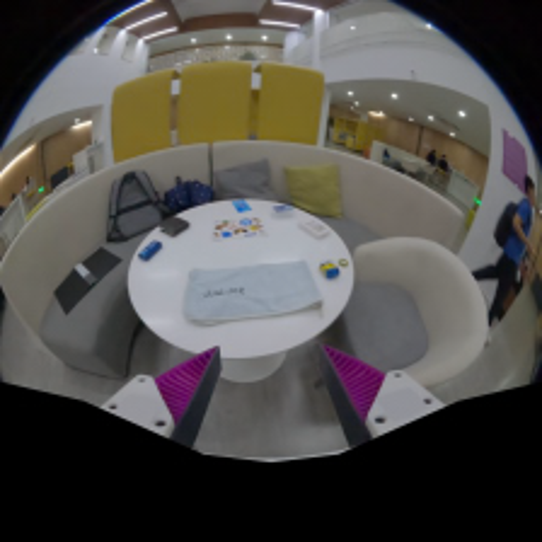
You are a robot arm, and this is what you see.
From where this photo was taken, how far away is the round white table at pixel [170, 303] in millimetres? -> 545 mm
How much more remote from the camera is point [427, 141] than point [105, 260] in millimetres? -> 4071 mm
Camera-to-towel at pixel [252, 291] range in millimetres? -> 588 mm
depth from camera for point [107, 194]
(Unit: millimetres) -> 1056 mm
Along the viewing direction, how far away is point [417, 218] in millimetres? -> 1106 mm
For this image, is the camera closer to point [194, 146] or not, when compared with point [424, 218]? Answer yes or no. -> No
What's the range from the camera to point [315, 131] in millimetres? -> 1550 mm
